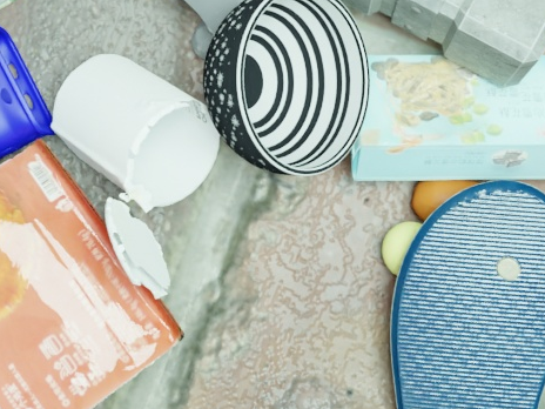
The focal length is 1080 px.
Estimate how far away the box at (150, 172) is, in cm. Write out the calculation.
Opposite edges: (62, 82), (168, 292)
Actual size ≈ 15.1 cm
Size in the image = √((168 − 62)² + (292 − 82)²) = 235 px
Distance from the camera = focal length × actual size / size in the image = 1080 × 15.1 / 235 = 69.4 cm
